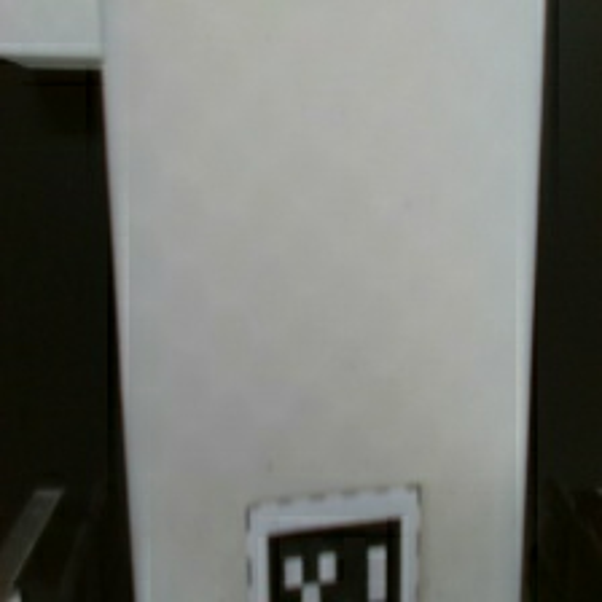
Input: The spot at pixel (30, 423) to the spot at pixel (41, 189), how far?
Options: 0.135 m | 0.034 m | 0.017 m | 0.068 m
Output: 0.068 m
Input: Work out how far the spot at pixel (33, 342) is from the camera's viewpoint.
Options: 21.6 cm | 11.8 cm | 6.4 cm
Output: 21.6 cm
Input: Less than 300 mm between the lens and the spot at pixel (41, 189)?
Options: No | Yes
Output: Yes
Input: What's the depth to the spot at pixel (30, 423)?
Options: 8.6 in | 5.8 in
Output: 8.6 in
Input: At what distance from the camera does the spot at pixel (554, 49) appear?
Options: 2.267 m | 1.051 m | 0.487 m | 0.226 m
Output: 0.226 m
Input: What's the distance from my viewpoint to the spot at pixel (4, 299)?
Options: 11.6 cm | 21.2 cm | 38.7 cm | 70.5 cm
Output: 21.2 cm
